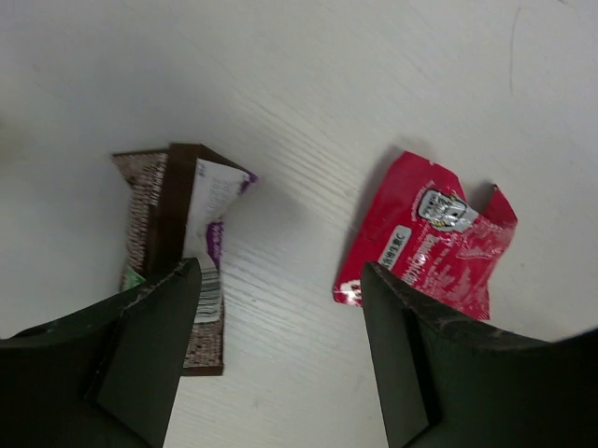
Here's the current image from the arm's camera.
[request] At what distance from the camera does point <80, 67> appear? [meters]
[reply] About 0.145 meters.
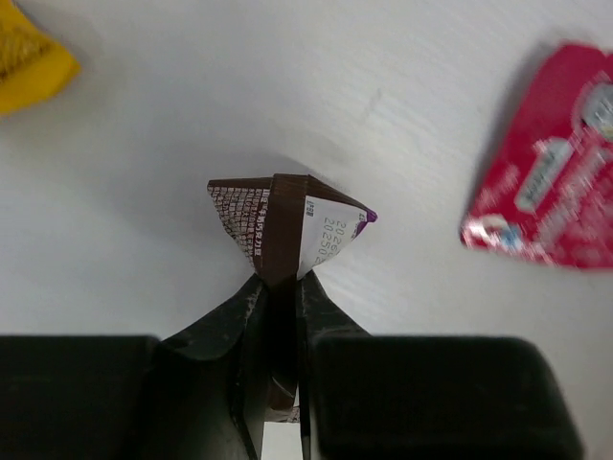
[request] At what distance from the camera does point <227, 146> appear? [meters]
[reply] About 0.155 meters.
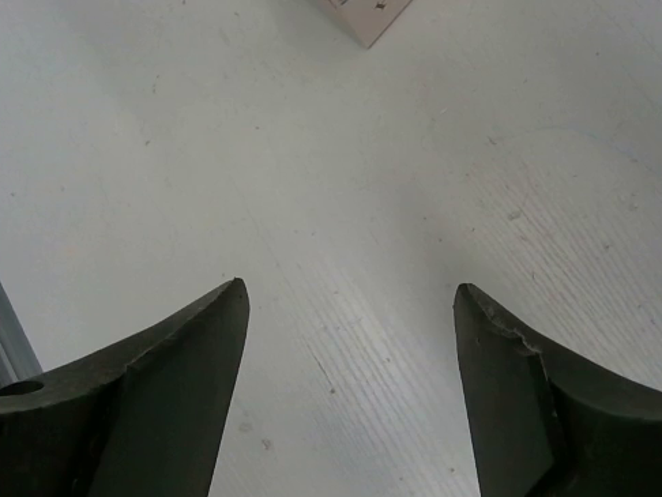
[request] At what distance from the camera does point <254, 432> appear? [meters]
[reply] About 0.298 meters.
